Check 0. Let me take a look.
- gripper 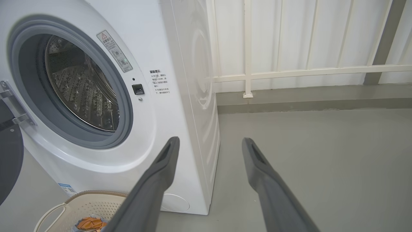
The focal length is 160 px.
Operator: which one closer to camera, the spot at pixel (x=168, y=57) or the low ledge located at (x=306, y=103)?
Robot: the spot at pixel (x=168, y=57)
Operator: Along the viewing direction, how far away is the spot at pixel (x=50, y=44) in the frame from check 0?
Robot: about 0.410m
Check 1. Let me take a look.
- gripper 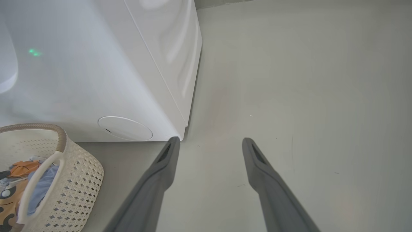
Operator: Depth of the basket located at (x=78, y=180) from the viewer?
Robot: about 0.294m
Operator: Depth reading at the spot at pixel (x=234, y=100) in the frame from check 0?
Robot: about 1.161m
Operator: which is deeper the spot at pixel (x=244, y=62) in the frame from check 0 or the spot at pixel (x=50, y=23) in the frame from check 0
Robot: the spot at pixel (x=244, y=62) in the frame from check 0
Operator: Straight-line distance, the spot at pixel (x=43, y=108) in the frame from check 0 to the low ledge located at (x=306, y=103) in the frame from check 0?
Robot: about 1.264m
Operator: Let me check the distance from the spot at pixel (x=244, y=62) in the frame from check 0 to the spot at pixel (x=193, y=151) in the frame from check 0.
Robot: about 0.894m
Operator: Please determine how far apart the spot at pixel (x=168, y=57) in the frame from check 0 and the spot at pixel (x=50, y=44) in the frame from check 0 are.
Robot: about 0.387m
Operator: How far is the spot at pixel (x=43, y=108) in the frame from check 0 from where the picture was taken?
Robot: about 0.431m
